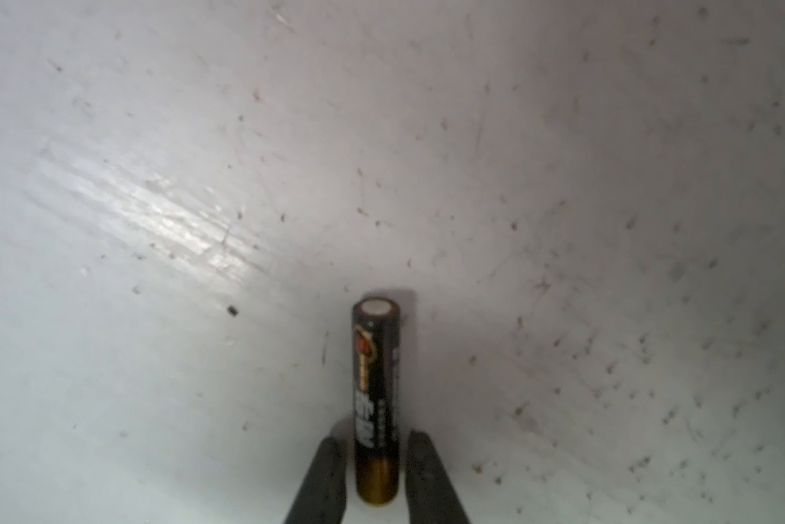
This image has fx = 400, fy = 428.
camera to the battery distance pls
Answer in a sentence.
Along the camera's viewing axis, the battery is 3.2 inches out.
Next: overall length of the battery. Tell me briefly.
The longest side of the battery is approximately 1.9 inches.
